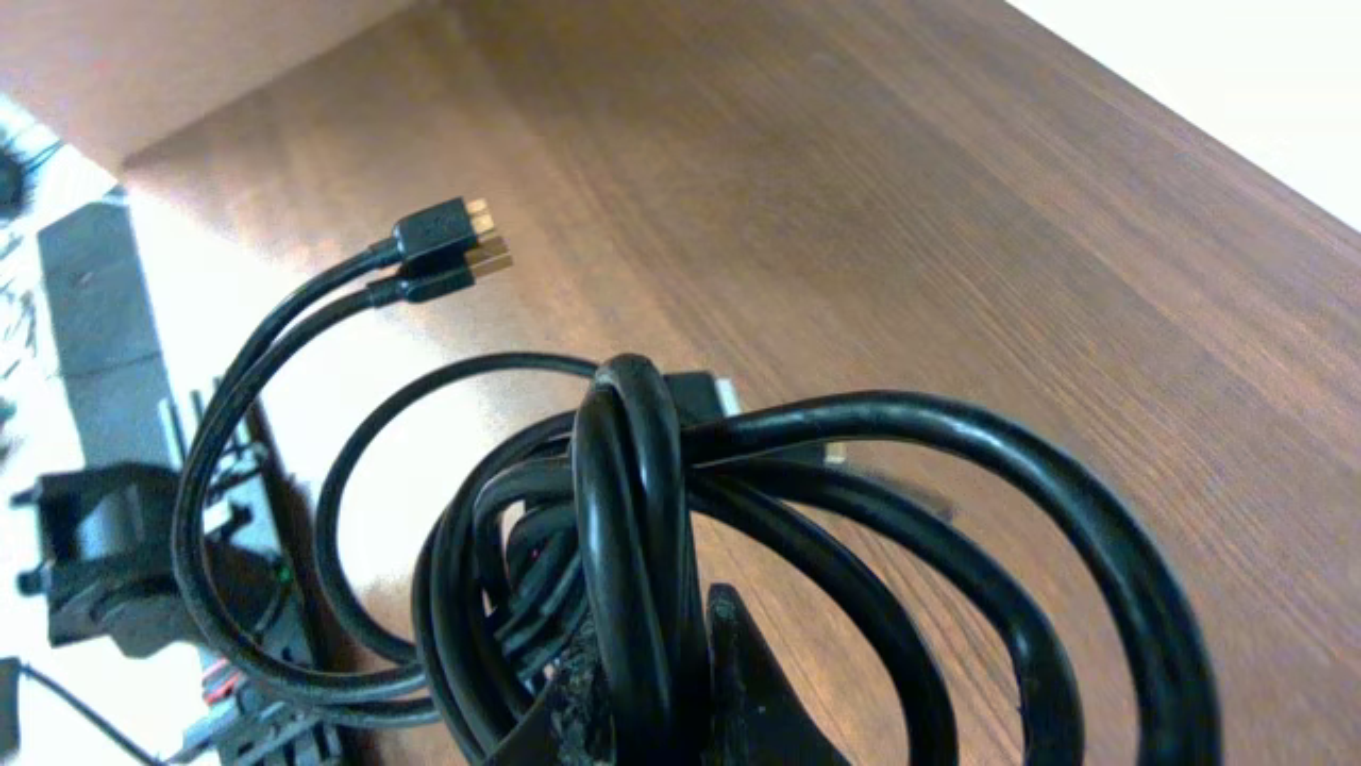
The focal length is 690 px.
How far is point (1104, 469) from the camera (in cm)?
42.8
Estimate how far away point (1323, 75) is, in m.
0.443
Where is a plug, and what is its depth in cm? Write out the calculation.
Position in the image: (451, 252)
Endpoints: (417, 214), (447, 292)
Size in pixels = sqrt((447 - 417)^2 + (292 - 214)^2) = 84 px
Actual size: about 2.3 cm
Distance = focal length * actual size / size in pixels = 690 * 2.3 / 84 = 18.9 cm
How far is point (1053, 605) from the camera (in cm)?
39.9
